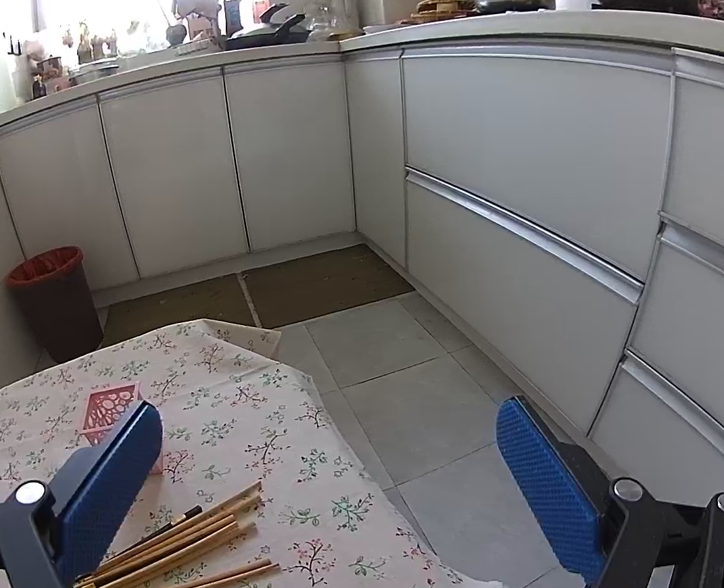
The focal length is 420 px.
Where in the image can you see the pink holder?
(109, 409)

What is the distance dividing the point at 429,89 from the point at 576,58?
0.44m

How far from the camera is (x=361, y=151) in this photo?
1.34 meters

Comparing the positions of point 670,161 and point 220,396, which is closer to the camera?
point 670,161

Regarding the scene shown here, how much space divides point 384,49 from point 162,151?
0.74 meters

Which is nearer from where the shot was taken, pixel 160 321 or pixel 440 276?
pixel 440 276

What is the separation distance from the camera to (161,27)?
1.41m

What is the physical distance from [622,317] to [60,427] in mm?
894

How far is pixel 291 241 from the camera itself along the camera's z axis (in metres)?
1.50

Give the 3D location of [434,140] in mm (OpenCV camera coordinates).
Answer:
(175, -359, 928)

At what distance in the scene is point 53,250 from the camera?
1.08m

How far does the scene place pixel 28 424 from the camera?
1.645ft

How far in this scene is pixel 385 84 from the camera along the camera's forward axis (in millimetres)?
1057

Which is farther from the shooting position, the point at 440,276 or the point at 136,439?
the point at 440,276

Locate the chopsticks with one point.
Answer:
(179, 555)

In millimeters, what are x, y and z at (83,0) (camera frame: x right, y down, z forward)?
(-1219, -1333, 1201)

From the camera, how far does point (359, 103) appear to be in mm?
1238

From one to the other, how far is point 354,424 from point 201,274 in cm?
85.8

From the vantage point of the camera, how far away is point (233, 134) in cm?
122.3
